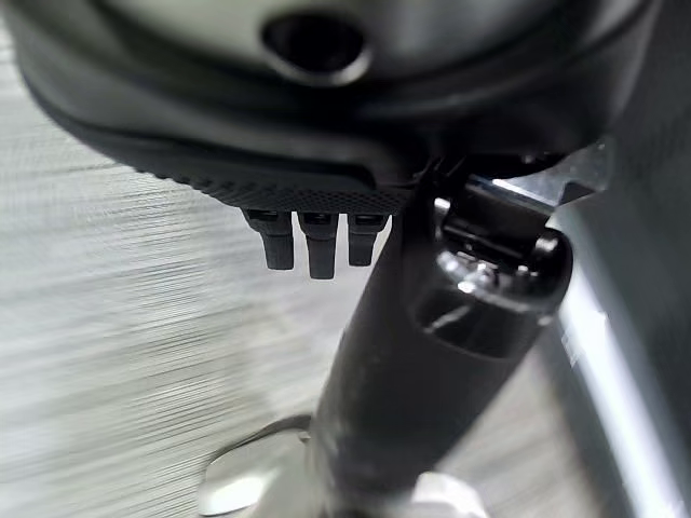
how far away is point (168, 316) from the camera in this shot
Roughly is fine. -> 53cm
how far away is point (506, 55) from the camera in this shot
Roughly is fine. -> 4cm
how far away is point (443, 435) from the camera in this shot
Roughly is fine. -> 9cm
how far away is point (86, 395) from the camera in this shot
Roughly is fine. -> 48cm
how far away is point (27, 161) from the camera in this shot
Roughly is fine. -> 54cm
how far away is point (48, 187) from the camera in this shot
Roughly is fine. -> 54cm
